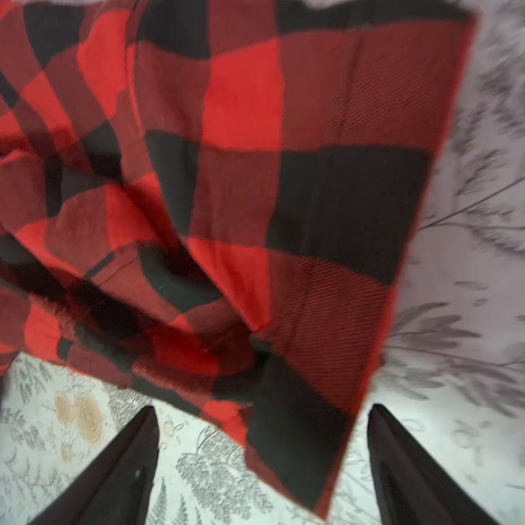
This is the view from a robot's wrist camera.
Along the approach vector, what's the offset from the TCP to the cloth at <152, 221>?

approx. 0.086 m

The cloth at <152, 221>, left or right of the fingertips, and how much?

0.057 m left

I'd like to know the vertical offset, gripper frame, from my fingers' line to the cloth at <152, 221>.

0.033 m up

